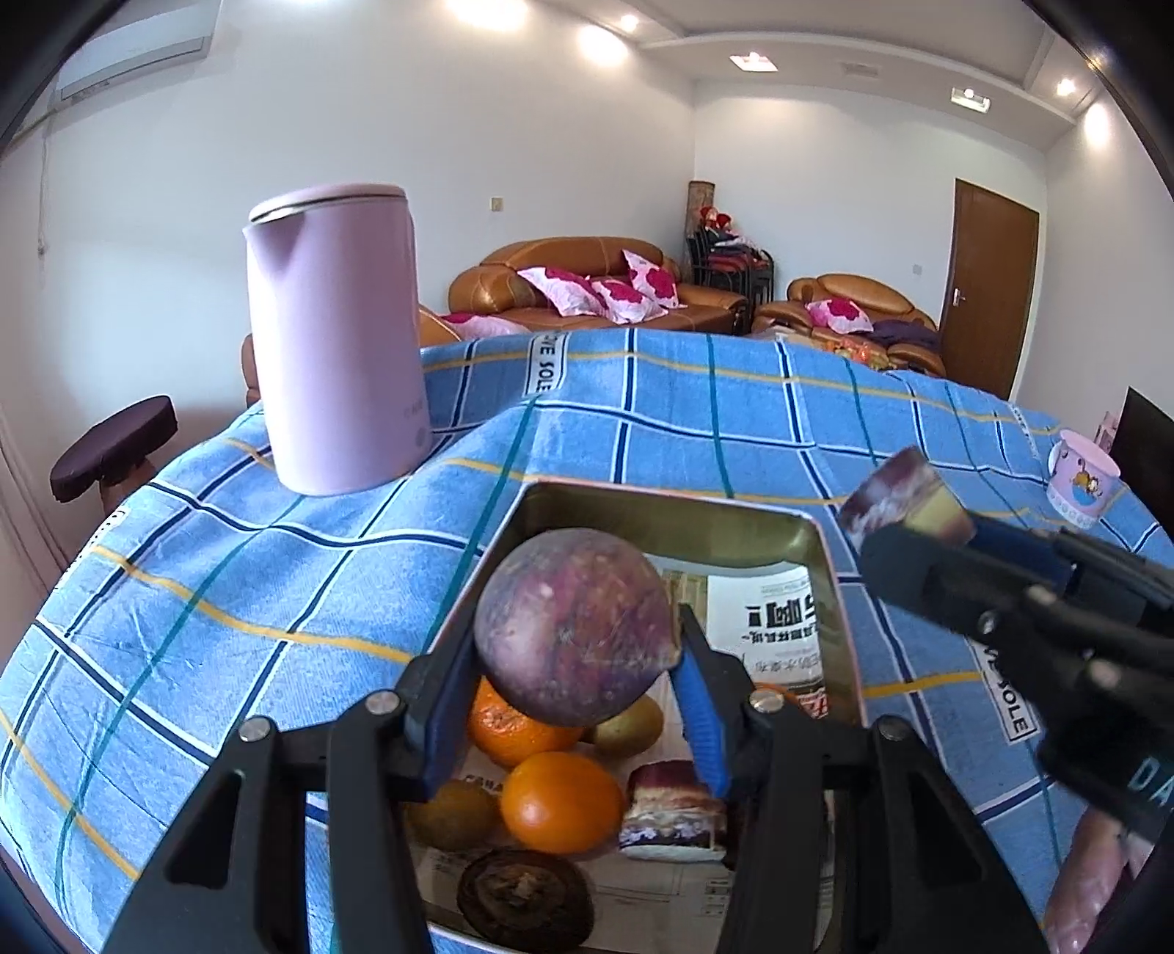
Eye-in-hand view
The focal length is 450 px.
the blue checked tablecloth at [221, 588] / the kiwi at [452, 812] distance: 0.197 m
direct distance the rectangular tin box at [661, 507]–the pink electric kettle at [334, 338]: 0.227 m
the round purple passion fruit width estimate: 0.046 m
